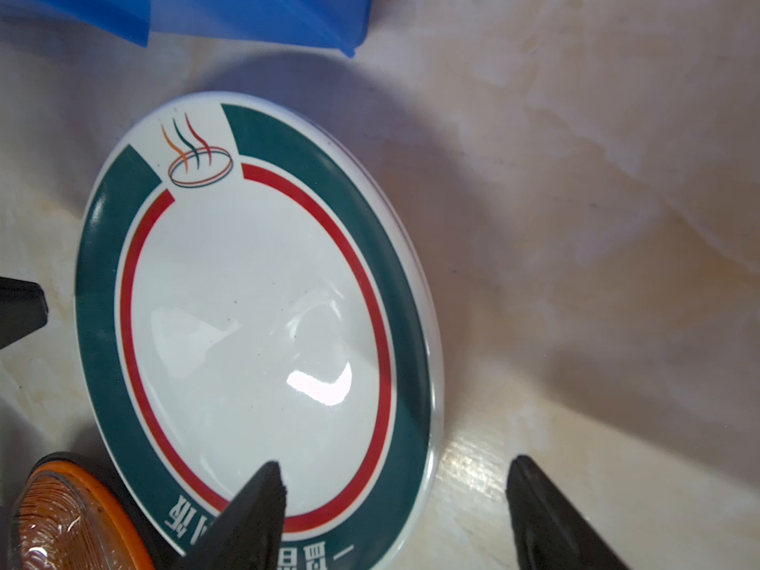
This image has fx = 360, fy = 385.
[request] Find the distance between the green-rimmed white plate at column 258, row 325 and the camera. Round it.
[reply] approximately 6 inches
[request] If the gripper were to line up with the green-rimmed white plate, would it shift left or right?
[reply] left
